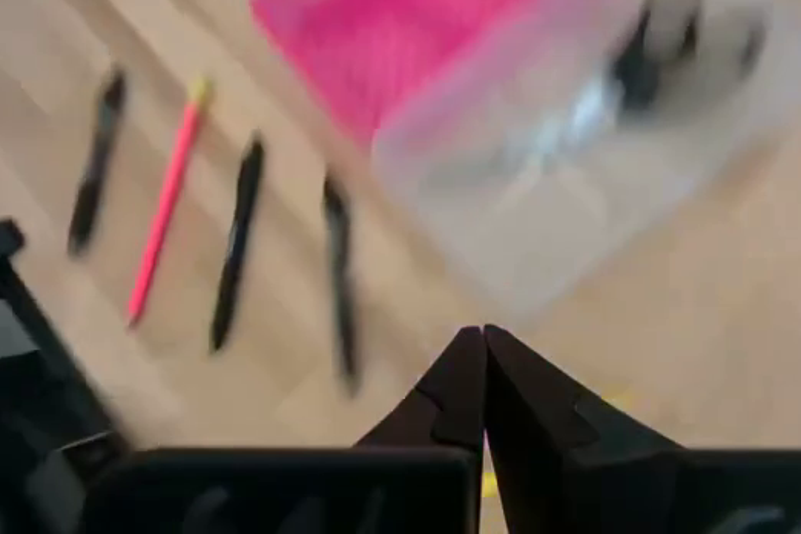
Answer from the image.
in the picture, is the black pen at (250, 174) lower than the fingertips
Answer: No.
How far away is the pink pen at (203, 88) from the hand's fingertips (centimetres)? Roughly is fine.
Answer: Around 32 cm, I'd say.
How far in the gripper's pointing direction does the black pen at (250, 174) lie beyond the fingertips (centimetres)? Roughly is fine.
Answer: That'd be 23 cm.
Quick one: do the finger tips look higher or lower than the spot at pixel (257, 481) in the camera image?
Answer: In the camera image, the finger tips appear higher than the spot at pixel (257, 481).
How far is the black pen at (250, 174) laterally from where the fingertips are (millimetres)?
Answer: About 132 mm to the left, I think.
